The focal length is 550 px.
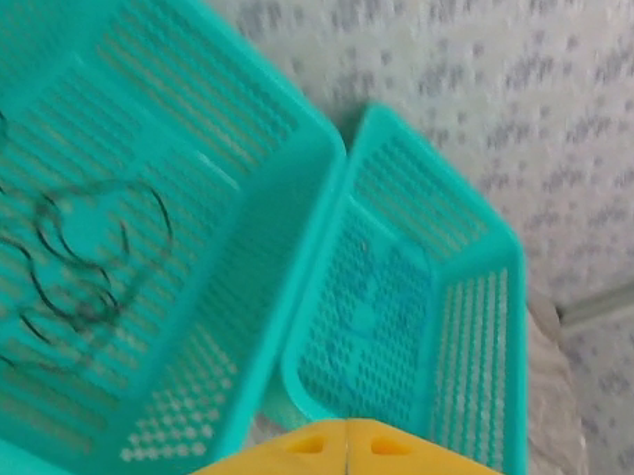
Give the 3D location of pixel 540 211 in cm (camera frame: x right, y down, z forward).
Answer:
(29.7, -3.4, 71.4)

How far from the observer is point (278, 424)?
438 millimetres

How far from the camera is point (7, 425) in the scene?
322mm

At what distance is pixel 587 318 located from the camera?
90.4 cm

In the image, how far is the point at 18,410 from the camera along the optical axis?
1.078ft

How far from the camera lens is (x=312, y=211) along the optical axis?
42.2 centimetres

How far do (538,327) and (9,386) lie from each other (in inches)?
27.89

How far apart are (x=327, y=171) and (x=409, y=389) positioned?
25.0cm

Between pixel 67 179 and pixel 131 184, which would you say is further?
pixel 131 184

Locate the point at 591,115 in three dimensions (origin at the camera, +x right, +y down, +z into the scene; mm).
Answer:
(295, -131, 573)

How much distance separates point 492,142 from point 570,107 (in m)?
0.088

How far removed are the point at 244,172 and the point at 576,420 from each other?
0.603m

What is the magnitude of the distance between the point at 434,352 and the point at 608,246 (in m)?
0.361

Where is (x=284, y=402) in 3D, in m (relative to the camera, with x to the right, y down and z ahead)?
(-0.021, 0.108, 0.358)

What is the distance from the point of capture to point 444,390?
1.818ft

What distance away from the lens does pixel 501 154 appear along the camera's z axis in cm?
62.8

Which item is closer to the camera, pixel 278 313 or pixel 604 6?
pixel 278 313

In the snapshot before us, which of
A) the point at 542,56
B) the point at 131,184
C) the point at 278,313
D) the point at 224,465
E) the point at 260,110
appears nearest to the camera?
the point at 224,465

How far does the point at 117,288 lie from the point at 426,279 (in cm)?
38.0

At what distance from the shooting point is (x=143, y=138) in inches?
18.63

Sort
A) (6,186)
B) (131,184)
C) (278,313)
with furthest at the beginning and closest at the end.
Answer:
1. (131,184)
2. (6,186)
3. (278,313)

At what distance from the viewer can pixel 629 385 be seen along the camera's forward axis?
815 mm

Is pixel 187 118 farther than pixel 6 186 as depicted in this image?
Yes
